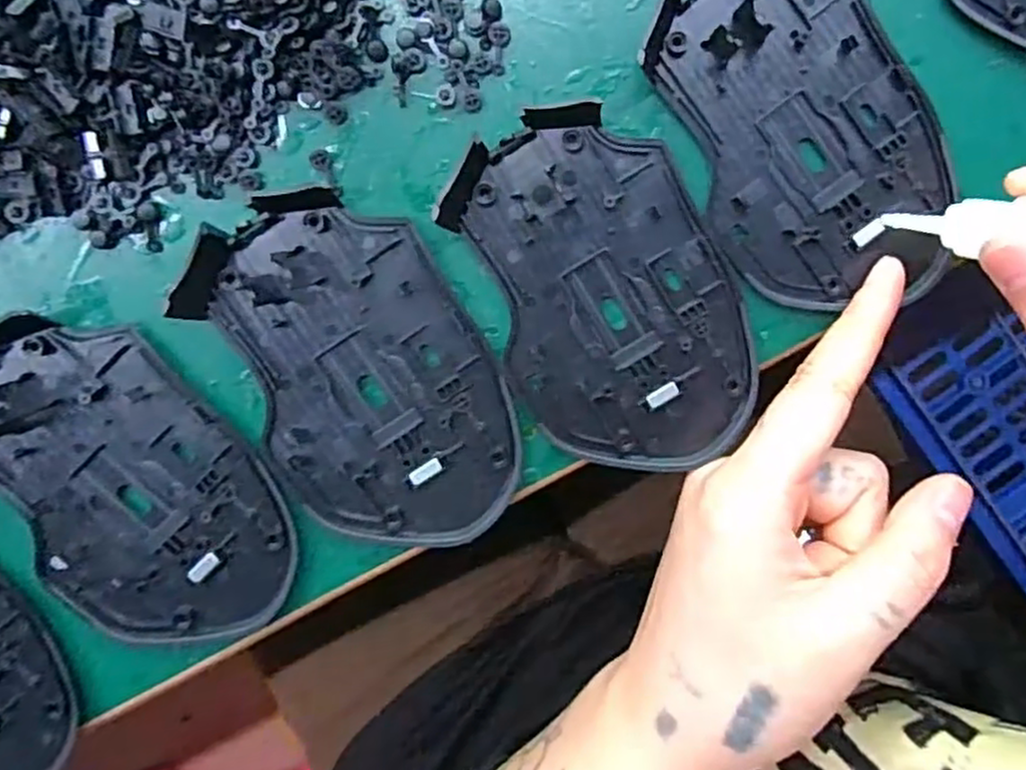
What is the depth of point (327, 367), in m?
0.210
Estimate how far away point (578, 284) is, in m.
0.211
